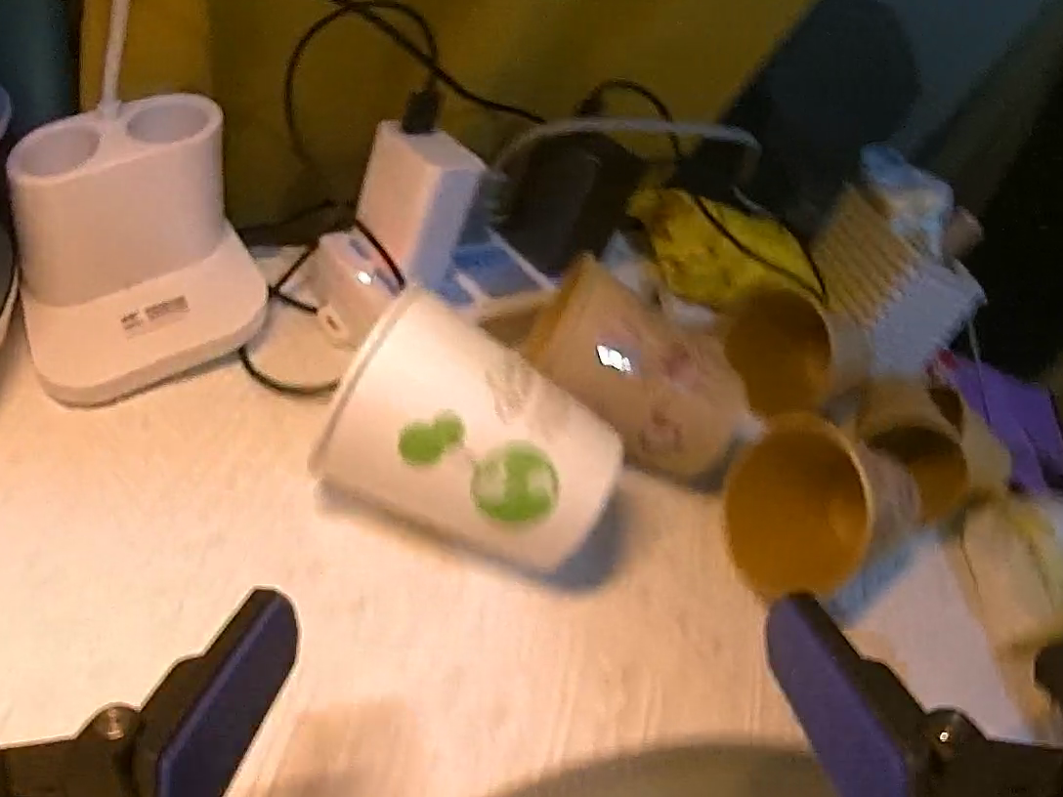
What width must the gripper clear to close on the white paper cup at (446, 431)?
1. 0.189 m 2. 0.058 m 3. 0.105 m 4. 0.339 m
2
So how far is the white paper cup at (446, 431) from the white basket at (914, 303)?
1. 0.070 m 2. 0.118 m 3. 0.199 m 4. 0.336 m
4
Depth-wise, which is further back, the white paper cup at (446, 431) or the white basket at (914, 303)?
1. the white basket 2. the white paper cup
1
